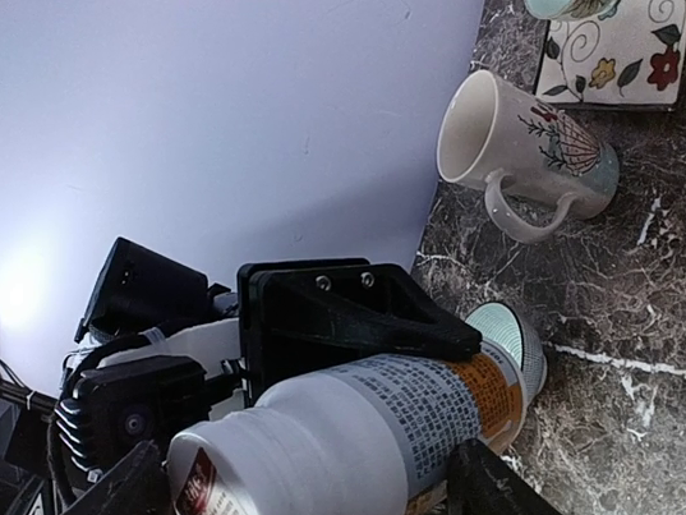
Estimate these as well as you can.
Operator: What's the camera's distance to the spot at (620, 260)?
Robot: 30 centimetres.
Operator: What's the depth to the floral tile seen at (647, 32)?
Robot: 28 centimetres.
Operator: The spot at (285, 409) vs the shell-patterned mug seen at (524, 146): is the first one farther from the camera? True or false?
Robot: False.
